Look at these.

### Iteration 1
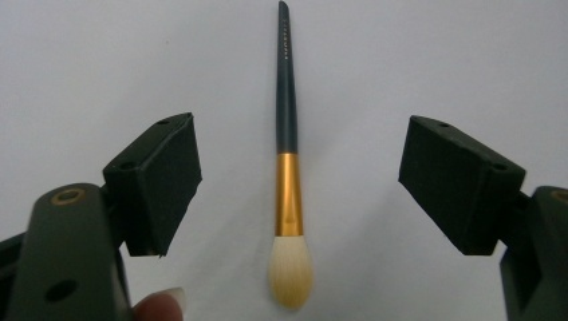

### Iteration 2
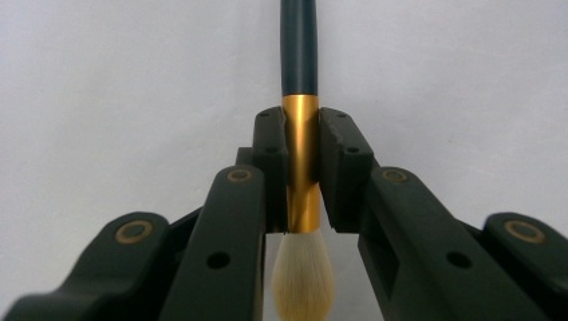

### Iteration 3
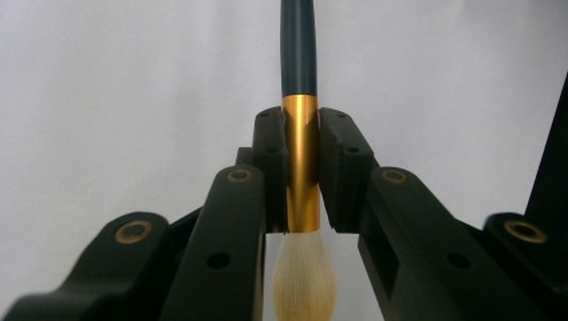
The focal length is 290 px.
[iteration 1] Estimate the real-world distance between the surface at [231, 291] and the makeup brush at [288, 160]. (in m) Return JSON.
{"estimate_m": 0.079}
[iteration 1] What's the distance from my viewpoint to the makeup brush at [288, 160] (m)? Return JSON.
{"estimate_m": 0.164}
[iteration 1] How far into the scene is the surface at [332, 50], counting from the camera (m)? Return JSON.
{"estimate_m": 0.189}
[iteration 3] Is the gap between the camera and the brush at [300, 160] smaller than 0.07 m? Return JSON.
{"estimate": false}
